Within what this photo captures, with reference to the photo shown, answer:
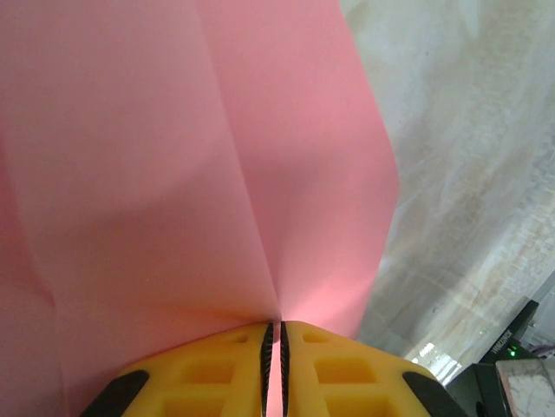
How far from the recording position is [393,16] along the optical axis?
76mm

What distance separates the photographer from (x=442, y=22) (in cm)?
8.8

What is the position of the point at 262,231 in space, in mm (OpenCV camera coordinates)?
(-2, 5, 78)

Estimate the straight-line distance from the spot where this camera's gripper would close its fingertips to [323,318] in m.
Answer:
0.02

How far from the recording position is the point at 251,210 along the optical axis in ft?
0.24

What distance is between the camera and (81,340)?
0.06m

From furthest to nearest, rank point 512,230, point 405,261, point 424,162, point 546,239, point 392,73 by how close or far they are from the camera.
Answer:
point 546,239
point 512,230
point 405,261
point 424,162
point 392,73

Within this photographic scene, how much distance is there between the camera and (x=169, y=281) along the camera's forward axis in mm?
67

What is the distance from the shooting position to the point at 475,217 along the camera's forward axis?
0.17 metres

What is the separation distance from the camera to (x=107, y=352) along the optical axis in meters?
0.06

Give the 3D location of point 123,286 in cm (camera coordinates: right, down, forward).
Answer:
(-2.7, 1.4, 6.2)

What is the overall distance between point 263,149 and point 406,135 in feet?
0.17

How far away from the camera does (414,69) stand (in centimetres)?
8.9

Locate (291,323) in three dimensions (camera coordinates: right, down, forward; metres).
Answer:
(0.005, 0.028, 0.086)

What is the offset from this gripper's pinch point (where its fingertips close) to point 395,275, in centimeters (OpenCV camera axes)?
(4.9, -0.9, 4.2)

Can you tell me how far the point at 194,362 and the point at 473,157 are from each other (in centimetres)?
12.8

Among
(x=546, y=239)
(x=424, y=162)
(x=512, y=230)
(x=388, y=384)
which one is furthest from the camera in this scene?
(x=546, y=239)

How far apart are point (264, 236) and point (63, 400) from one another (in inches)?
1.97

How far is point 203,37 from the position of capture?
0.05m

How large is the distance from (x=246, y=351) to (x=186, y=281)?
0.063 ft

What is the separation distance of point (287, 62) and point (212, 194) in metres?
0.03

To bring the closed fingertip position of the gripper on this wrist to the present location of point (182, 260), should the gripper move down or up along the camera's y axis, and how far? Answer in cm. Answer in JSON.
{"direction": "up", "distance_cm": 2.5}

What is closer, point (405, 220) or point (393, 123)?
point (393, 123)

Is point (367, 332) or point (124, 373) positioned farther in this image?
point (367, 332)

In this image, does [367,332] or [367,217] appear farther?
[367,332]

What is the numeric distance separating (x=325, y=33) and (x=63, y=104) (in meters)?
0.05

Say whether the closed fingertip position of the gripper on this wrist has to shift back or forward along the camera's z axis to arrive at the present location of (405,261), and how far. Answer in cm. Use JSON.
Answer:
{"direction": "forward", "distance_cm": 4.2}
